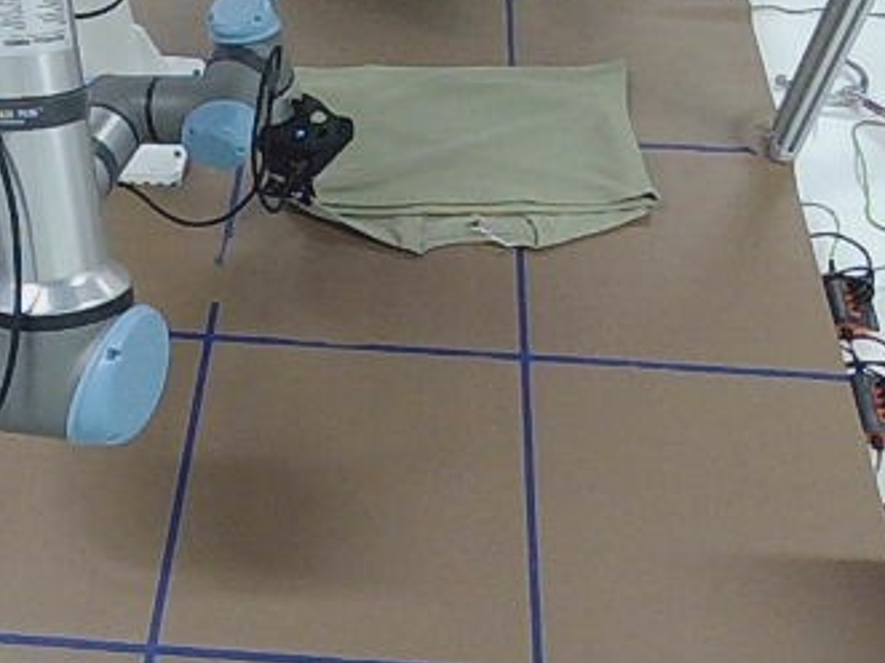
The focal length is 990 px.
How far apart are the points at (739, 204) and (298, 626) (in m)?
0.866
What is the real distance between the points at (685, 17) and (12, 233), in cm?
130.9
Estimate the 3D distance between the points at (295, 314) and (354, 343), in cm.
8.7
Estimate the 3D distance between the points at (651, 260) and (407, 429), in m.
0.433
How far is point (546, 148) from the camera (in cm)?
144.5
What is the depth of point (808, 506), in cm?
111.5
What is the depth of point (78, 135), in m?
0.721
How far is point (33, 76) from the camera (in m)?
0.687
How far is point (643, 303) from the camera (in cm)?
128.8
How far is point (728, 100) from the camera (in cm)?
151.8
